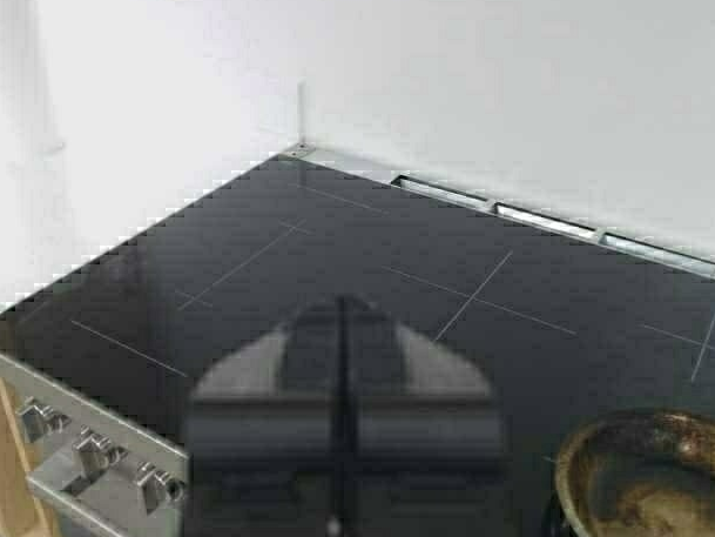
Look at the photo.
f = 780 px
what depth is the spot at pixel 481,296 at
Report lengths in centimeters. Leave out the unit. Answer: 82.9
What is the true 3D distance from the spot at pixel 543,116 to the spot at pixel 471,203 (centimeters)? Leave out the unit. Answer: 14.1
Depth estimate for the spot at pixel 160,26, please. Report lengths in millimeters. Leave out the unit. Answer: 1138
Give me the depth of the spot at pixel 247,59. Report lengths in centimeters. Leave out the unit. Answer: 109.5
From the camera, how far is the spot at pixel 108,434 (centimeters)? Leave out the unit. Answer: 67.9
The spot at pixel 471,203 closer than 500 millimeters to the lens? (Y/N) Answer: N.
